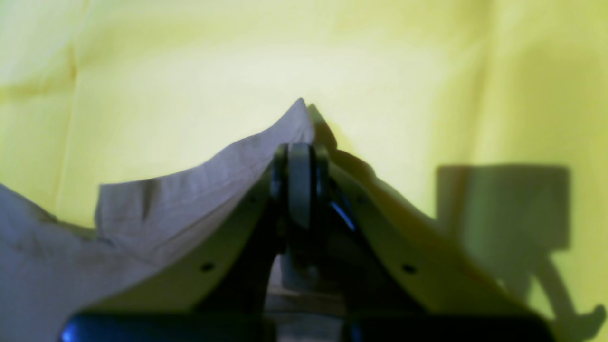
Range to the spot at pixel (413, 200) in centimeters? roughly 13.1 centimetres
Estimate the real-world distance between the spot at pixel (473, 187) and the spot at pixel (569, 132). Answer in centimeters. roughly 4.7 centimetres
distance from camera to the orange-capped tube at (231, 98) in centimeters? No orange-capped tube in view, so I can't say.
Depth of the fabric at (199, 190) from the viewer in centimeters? roughly 15.3 centimetres
